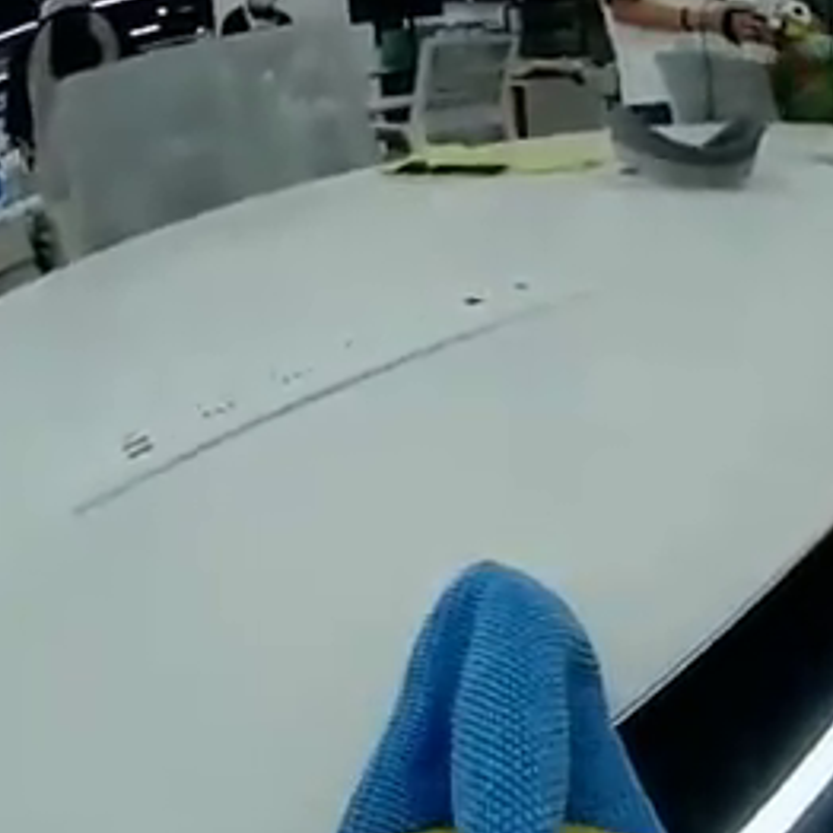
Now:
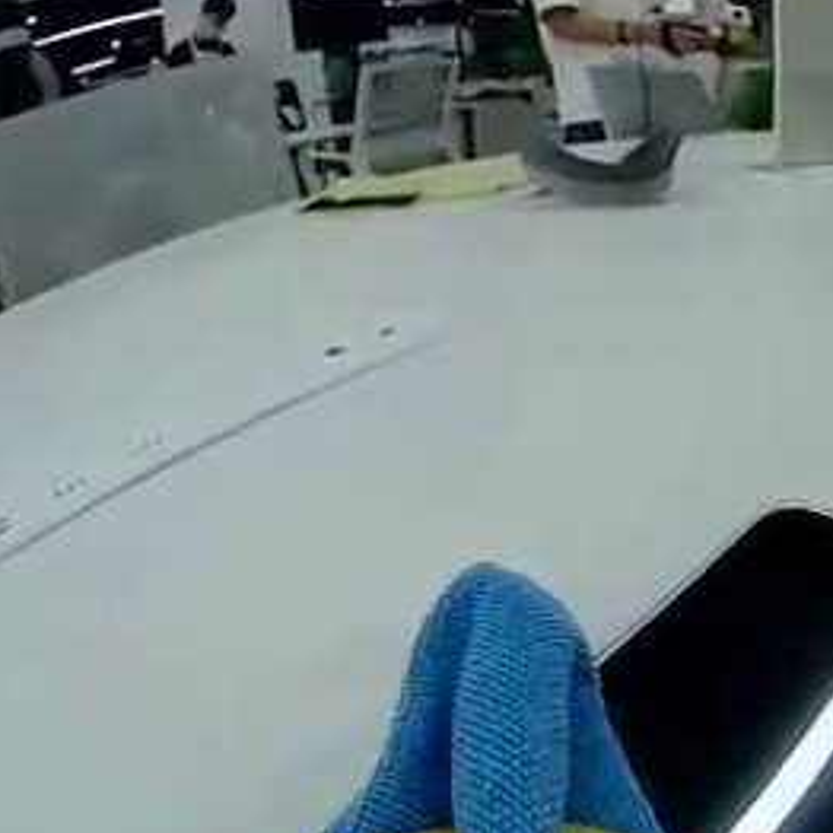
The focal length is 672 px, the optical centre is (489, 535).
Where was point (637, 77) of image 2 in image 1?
[701, 64]
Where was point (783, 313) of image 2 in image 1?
out of view
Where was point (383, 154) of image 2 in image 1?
[440, 127]
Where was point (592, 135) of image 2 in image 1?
[661, 118]
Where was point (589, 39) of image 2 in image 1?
[654, 25]
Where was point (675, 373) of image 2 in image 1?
[795, 342]
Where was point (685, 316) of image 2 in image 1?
[792, 293]
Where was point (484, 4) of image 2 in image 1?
out of view
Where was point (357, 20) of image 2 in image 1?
out of view
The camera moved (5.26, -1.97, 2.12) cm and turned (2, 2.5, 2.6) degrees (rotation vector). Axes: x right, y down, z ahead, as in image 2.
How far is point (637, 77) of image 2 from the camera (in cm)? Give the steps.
In image 1: (701, 64)
Lens distortion: too large to triangulate
Depth ≈ 120.5 cm
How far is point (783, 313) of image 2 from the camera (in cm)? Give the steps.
In image 1: out of view, so can't triangulate
Depth ≈ 35.8 cm
